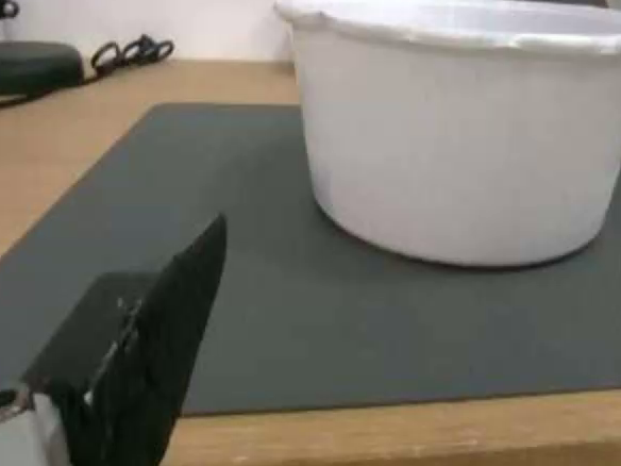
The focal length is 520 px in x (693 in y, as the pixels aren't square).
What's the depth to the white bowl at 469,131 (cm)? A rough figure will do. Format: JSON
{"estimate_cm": 23}

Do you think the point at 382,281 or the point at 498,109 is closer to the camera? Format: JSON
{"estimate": "point at 498,109"}

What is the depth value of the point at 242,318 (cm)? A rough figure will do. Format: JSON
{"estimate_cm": 24}

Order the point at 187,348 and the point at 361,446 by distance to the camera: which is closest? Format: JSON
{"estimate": "point at 187,348"}

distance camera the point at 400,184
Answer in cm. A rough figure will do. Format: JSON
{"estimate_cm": 25}

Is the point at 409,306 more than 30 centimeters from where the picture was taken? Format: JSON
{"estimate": false}

